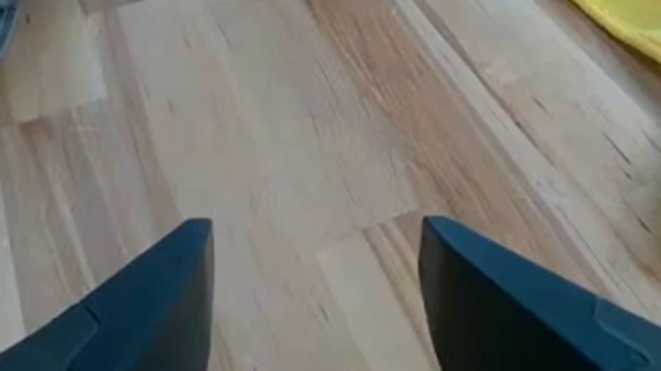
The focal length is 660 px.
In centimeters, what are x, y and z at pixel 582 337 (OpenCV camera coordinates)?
(2.5, 1.5, 7.0)

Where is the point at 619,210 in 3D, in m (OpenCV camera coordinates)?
(0.092, 0.008, 0.224)

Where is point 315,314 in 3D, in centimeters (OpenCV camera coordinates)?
(-0.5, 3.7, 19.6)

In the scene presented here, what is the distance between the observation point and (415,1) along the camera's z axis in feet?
0.915

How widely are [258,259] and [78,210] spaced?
0.202ft

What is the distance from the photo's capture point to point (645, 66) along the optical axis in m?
0.263

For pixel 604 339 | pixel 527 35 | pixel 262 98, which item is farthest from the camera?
pixel 527 35

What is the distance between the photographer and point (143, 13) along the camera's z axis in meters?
0.266

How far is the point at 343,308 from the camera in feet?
0.650

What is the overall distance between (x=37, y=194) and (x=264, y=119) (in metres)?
0.082

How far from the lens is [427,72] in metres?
0.255

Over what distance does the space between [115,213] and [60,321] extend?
14.8 centimetres

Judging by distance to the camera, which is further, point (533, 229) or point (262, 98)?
point (262, 98)

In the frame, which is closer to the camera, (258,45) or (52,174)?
(52,174)

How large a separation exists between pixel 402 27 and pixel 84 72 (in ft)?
0.419

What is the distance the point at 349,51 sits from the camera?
259 mm

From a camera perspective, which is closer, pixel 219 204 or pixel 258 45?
pixel 219 204

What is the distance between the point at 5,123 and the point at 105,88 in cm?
3.8

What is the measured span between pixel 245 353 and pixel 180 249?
0.104 m

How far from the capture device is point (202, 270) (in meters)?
0.090

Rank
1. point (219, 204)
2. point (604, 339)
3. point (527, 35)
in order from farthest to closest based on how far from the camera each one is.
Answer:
point (527, 35) → point (219, 204) → point (604, 339)

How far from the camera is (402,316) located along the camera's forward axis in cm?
19.8

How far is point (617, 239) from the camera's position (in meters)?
0.218
